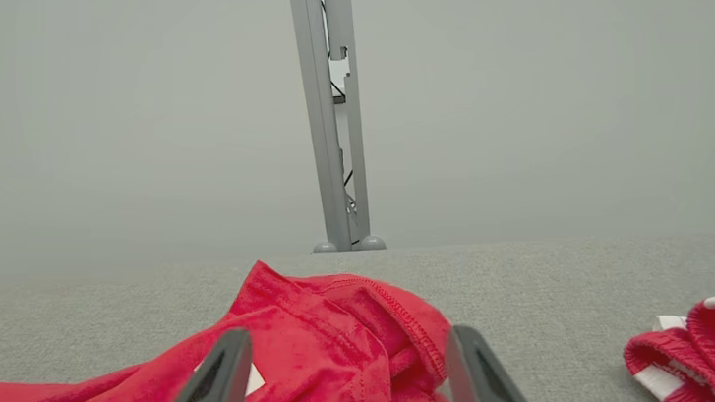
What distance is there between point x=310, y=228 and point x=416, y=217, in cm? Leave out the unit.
16.0
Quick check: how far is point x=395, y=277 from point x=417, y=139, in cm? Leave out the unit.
34.3
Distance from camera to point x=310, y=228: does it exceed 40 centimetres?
yep
